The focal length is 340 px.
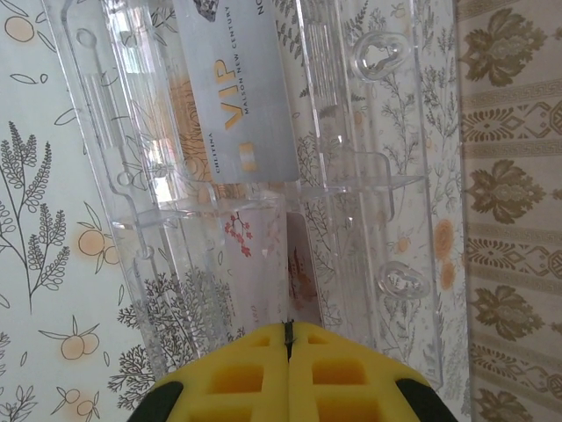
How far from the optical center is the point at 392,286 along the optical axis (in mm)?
294

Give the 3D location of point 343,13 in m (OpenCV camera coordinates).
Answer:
(0.041, -0.135, 0.234)

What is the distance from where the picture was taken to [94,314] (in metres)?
0.157

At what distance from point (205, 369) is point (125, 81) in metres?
0.140

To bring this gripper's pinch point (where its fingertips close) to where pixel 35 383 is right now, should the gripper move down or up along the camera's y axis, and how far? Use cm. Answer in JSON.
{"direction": "down", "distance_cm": 3.9}

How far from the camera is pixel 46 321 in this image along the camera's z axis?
0.147 meters

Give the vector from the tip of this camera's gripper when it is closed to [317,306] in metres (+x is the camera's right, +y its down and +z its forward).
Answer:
(0.012, 0.002, 0.042)

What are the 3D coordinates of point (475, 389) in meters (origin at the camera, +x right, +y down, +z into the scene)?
(0.253, 0.236, 0.447)

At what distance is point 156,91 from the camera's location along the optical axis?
0.165m

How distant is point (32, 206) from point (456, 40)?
398mm

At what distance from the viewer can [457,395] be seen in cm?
38.6

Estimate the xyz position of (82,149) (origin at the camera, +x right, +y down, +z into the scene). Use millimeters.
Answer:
(-88, -27, 149)

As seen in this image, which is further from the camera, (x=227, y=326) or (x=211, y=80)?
(x=227, y=326)

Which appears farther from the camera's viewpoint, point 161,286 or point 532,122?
point 532,122

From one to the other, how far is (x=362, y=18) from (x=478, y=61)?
17.4cm

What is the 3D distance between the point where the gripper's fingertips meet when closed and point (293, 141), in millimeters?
67

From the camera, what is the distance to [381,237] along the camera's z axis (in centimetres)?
27.9

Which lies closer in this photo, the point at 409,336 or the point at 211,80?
the point at 211,80

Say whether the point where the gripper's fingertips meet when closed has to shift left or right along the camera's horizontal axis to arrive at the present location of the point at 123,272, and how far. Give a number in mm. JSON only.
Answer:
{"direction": "left", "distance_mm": 78}

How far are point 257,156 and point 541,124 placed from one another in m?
0.316

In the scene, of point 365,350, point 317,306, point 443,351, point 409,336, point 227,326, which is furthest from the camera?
point 443,351

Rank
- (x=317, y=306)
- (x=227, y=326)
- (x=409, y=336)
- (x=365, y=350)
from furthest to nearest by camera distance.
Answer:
(x=409, y=336) → (x=227, y=326) → (x=317, y=306) → (x=365, y=350)

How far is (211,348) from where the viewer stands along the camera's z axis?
7.67 inches

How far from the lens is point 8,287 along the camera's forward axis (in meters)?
0.138

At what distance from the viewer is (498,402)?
42.5 cm

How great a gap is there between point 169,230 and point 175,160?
0.118 ft
